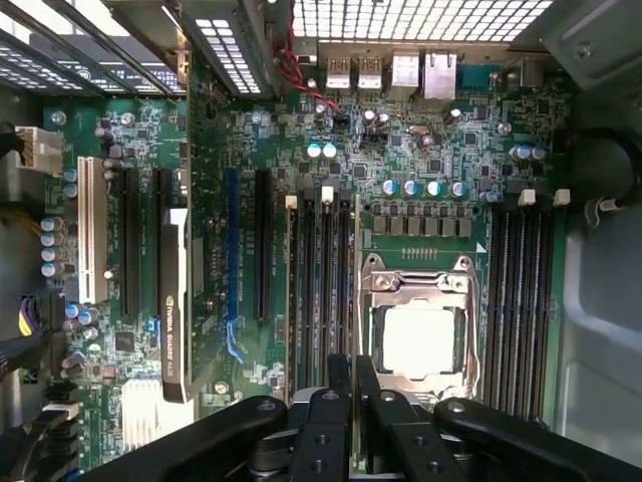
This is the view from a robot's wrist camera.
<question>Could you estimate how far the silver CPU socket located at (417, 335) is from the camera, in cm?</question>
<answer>Close to 23.9 cm.</answer>
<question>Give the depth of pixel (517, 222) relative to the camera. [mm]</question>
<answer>Somewhere near 238 mm.</answer>
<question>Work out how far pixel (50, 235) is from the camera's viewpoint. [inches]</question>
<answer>It's roughly 9.2 in from the lens.</answer>
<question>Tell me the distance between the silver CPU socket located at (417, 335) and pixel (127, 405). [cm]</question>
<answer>Estimated: 18.1 cm.</answer>
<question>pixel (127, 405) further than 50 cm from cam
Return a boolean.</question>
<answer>false</answer>
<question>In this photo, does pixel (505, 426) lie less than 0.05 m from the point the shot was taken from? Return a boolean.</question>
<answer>false</answer>
